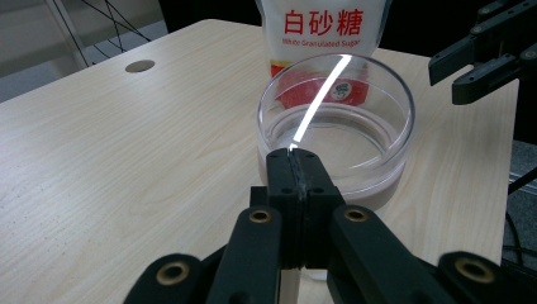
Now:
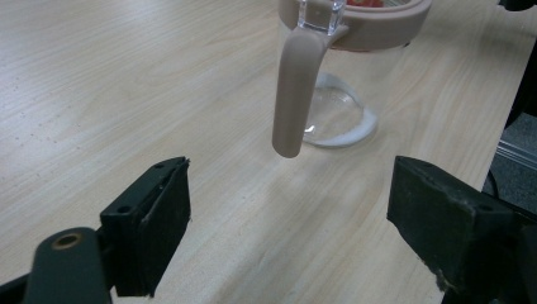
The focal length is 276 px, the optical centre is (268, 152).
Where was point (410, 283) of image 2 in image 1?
out of view
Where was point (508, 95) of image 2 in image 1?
[501, 186]
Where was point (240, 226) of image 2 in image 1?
out of view
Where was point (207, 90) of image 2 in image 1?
[200, 216]
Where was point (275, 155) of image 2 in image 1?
hidden
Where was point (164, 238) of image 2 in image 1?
on the gripper
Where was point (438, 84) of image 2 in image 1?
[429, 180]
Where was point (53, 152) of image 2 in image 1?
out of view
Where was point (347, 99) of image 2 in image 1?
hidden
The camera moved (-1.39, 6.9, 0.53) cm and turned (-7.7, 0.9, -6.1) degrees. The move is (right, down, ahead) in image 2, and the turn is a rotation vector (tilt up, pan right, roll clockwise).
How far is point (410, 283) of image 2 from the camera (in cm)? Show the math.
Match in image 1: out of view, so can't triangulate
Depth by eye ≈ 14.1 cm
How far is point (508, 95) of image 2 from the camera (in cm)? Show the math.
Match in image 1: (501, 186)
Lens distortion: small
Without the rotation = (501, 186) rotated by (7.7, -0.9, 6.1) degrees = (488, 172)
Disparity in y = 172 - 95 = 77 px
Pixels from centre = 172 - 152 = 20 px
Depth = (focal length × move down - pixels from centre × move ahead) / disparity = (276 × 6.9 - 20 × 0.53) / 77 = (1904.4 - 10.6) / 77 = 1893.8 / 77 = 24.6 cm
